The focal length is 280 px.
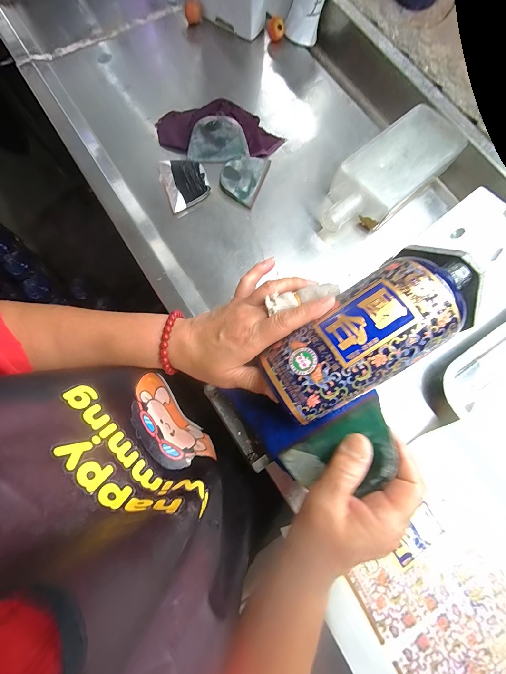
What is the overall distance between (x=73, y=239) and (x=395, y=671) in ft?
4.19

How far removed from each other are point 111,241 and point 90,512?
3.318ft

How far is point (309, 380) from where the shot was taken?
21.7cm

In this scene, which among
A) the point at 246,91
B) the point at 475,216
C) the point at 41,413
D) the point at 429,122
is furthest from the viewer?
the point at 246,91

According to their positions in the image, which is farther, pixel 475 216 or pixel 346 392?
pixel 475 216

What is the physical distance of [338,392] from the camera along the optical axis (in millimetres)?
219

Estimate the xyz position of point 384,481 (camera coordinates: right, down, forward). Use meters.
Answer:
(0.098, 0.107, 0.205)

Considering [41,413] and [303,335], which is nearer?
[41,413]

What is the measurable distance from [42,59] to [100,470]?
2.083 ft

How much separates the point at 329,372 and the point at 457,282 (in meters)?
0.14

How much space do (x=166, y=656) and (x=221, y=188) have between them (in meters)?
0.45

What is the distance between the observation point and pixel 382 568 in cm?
28.3

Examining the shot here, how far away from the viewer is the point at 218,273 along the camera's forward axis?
36.0 centimetres

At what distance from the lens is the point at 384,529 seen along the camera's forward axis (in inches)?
7.25

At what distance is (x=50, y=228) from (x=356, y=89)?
111.0 centimetres

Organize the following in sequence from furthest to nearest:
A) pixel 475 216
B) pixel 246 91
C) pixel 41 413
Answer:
1. pixel 246 91
2. pixel 475 216
3. pixel 41 413

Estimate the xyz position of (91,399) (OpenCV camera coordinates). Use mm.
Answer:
(-125, 48, 214)

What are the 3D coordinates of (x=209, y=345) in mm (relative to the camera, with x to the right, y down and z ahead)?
(-39, 8, 250)

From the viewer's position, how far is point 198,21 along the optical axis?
1.527 feet

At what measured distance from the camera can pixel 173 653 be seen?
154 mm

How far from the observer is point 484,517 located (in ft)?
0.96

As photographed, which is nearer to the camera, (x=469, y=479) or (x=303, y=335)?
(x=303, y=335)

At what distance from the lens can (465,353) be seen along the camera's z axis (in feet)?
1.05
